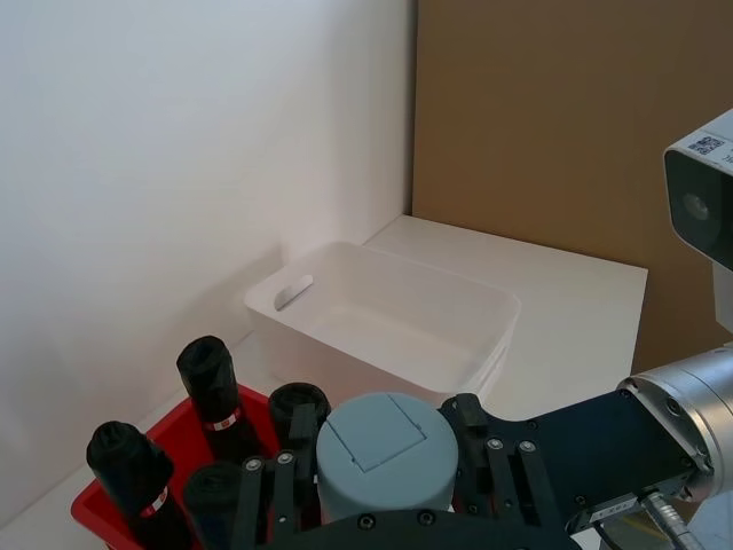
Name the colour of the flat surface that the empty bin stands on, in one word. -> White
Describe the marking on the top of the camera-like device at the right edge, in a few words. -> A black-and-white QR code
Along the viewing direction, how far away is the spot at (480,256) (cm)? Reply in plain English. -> 84.0 centimeters or so.
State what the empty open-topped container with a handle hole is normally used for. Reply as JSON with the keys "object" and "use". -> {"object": "plastic bin", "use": "storing or carrying items"}
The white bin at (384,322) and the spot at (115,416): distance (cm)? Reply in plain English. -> Approximately 36.3 centimeters.
